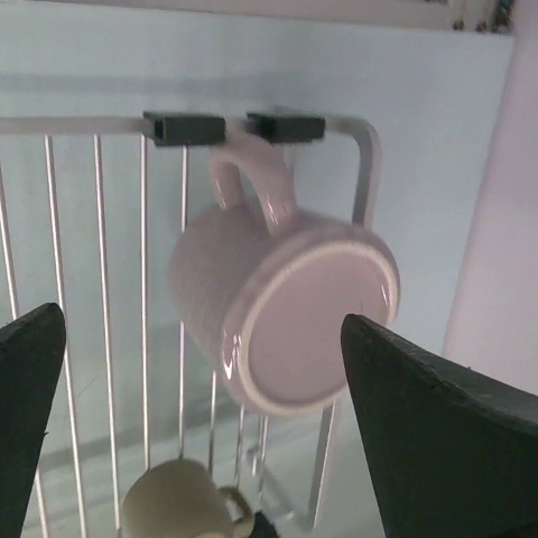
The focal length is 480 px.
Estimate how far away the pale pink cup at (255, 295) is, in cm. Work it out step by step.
Actual size ≈ 8.2 cm
Endpoints: (206, 353), (323, 216)
Apparent size = √((323 - 206)² + (353 - 216)²) = 180 px
Depth = focal length × actual size / apparent size = 480 × 8.2 / 180 = 21.9 cm
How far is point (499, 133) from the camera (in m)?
0.437
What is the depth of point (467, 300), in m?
0.493
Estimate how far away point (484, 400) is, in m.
0.078
